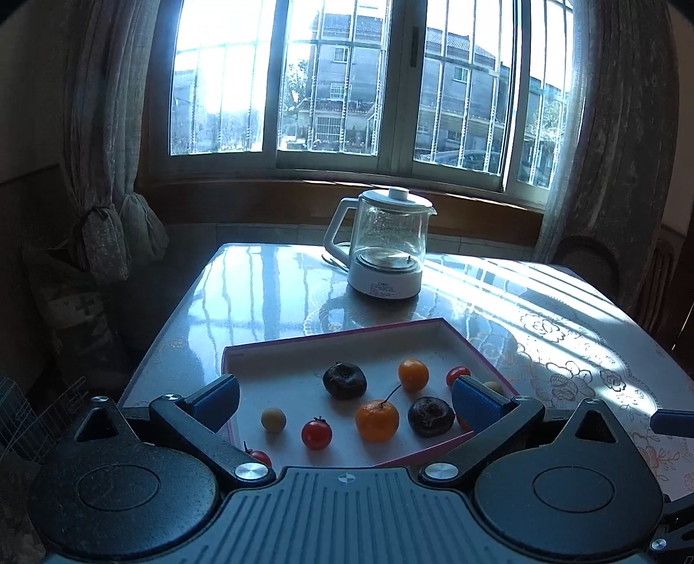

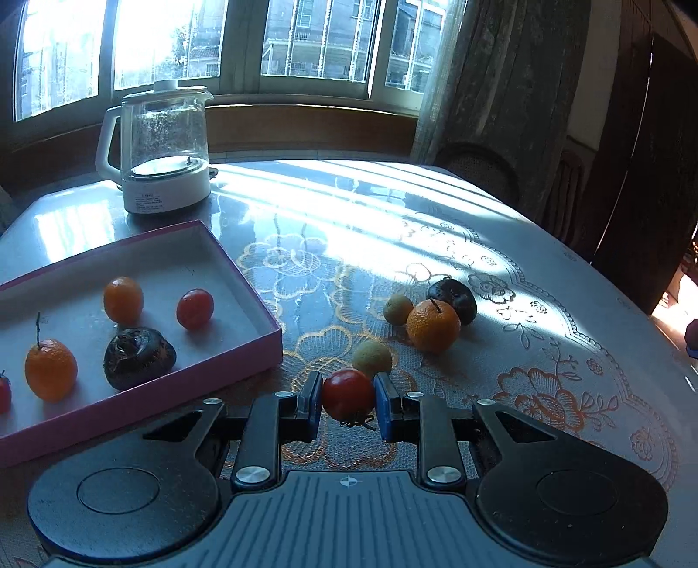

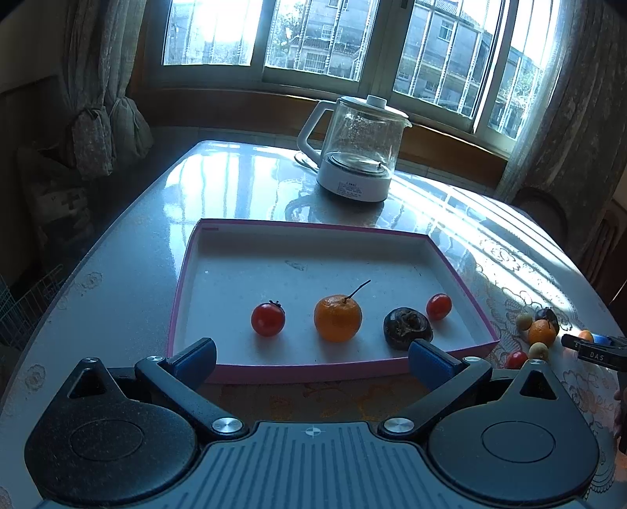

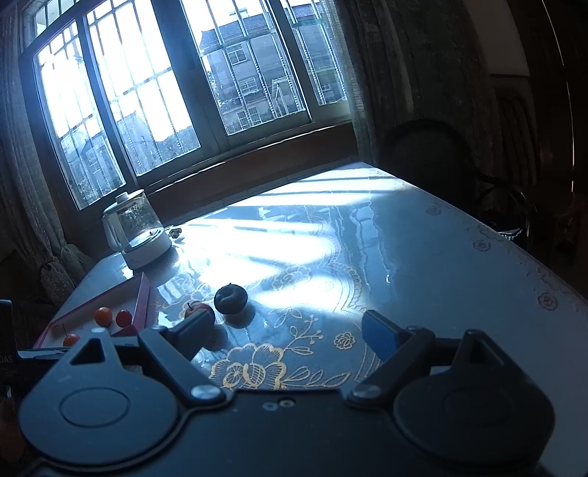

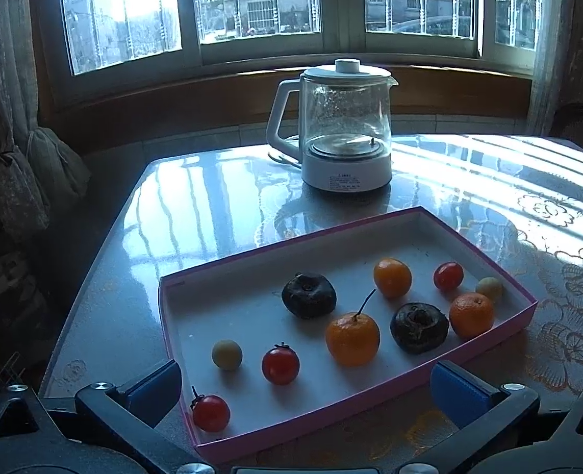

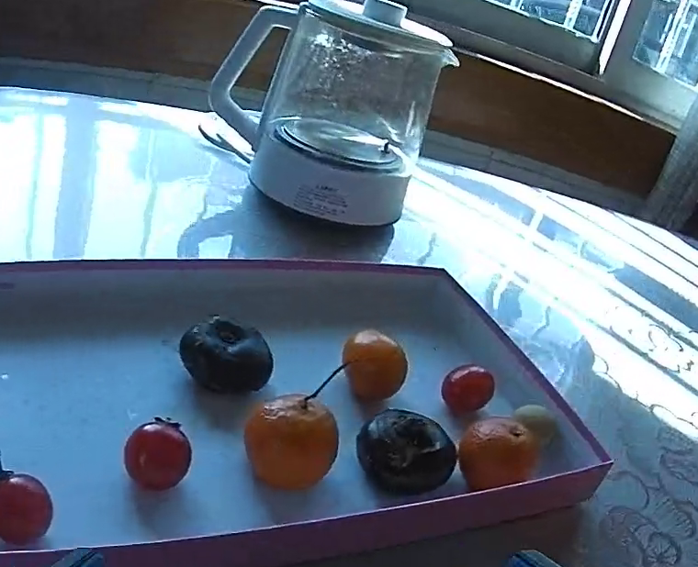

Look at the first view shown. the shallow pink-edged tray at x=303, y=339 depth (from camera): 38.7 centimeters
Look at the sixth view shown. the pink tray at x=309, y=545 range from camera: 25.3 centimeters
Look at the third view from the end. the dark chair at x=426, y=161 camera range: 102.0 centimeters
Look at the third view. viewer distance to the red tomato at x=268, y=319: 23.4 centimeters
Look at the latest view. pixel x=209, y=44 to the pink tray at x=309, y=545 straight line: 96.8 centimeters
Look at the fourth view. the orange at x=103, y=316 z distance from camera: 39.8 centimeters
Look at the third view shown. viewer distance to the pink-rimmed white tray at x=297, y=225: 34.3 centimeters
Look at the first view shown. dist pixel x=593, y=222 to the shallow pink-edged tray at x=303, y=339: 138.5 centimeters
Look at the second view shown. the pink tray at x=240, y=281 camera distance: 24.6 centimeters
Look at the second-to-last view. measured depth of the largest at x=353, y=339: 27.1 centimeters
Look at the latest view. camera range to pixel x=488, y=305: 51.6 centimeters
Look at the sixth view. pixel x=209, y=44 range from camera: 105.6 centimeters
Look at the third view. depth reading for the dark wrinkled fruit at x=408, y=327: 25.2 centimeters
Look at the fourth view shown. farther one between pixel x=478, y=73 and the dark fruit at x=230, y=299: Pixel x=478, y=73
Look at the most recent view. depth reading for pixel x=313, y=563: 26.2 centimeters
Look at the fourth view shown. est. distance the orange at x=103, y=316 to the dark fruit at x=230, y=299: 27.3 centimeters
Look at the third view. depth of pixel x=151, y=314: 23.7 centimeters
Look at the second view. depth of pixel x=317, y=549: 4.2 centimeters
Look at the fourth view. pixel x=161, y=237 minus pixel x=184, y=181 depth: -53.4 centimeters
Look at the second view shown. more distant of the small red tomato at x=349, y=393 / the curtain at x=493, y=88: The curtain
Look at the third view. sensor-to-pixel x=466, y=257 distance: 42.8 centimeters
